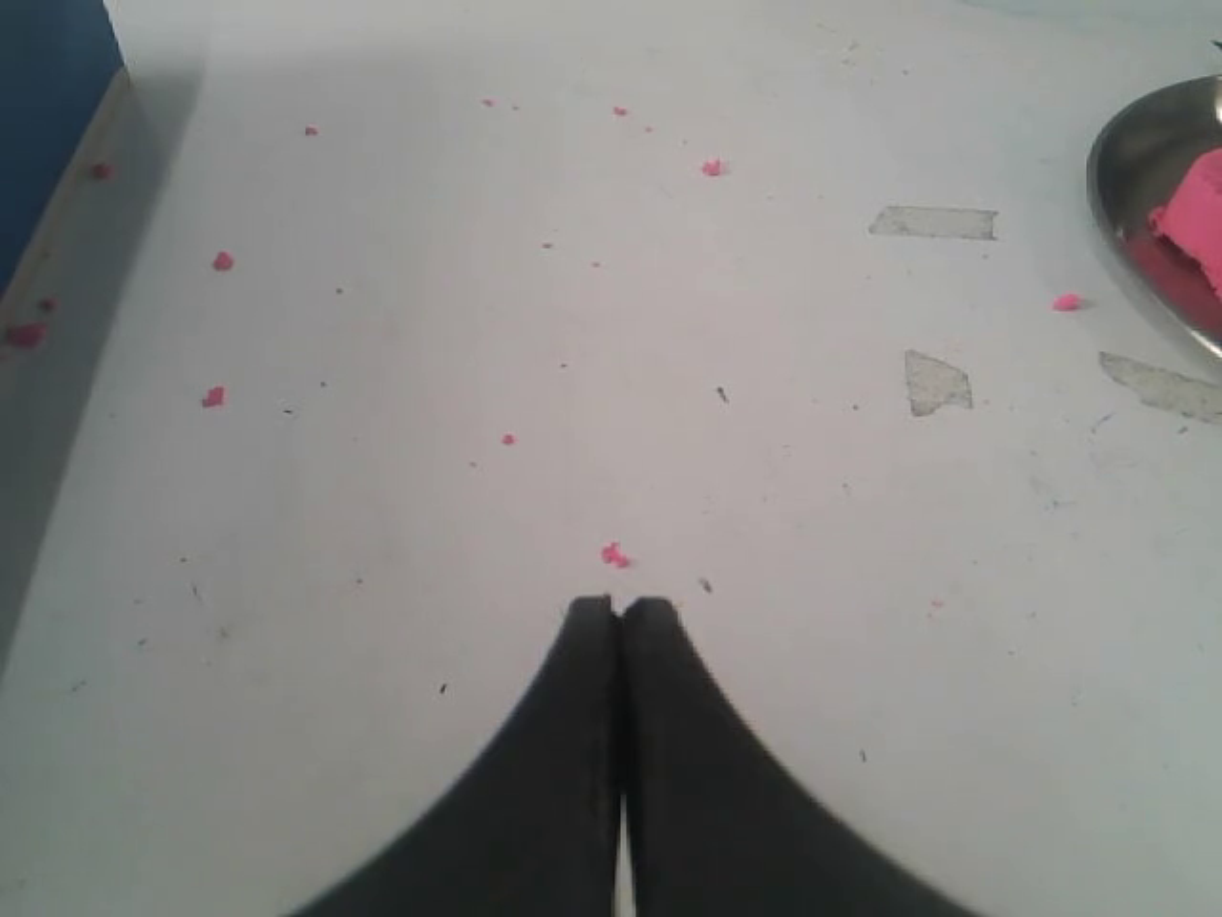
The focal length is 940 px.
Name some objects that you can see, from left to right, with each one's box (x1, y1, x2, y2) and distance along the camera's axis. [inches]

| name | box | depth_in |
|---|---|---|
| gray tape piece | [869, 206, 999, 241] | 14.5 |
| gray tape piece | [905, 350, 974, 418] | 12.0 |
| metal bowl | [1088, 76, 1222, 357] | 14.8 |
| gray tape piece | [1100, 352, 1222, 424] | 12.0 |
| pink sponge | [1149, 147, 1222, 298] | 12.3 |

